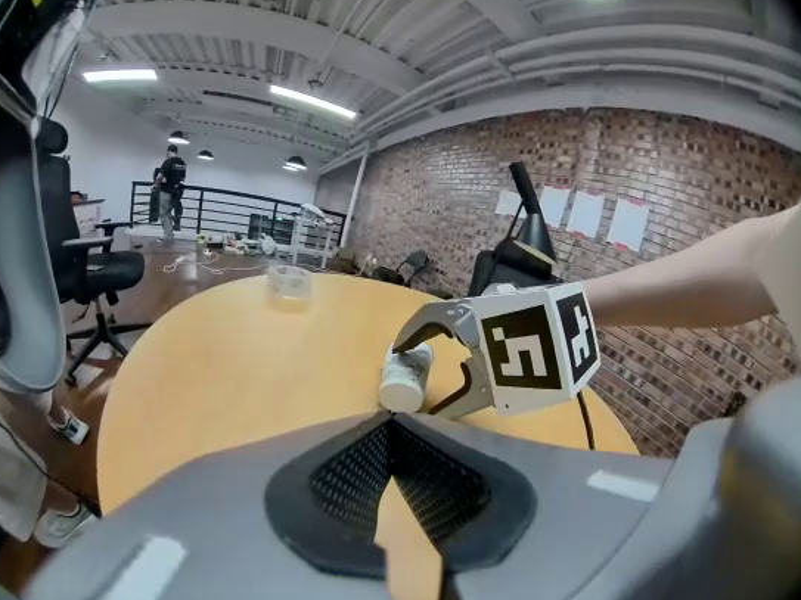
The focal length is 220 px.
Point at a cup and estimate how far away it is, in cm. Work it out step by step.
Pixel: (406, 375)
Edges: (383, 374), (426, 380)
Apparent size = sqrt((426 - 383)^2 + (380 - 374)^2) = 43 px
Real size: about 5.6 cm
Depth = focal length * real size / apparent size = 220 * 5.6 / 43 = 28.7 cm
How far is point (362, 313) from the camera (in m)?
0.553
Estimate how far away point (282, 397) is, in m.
0.245
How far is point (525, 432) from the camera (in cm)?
29.3
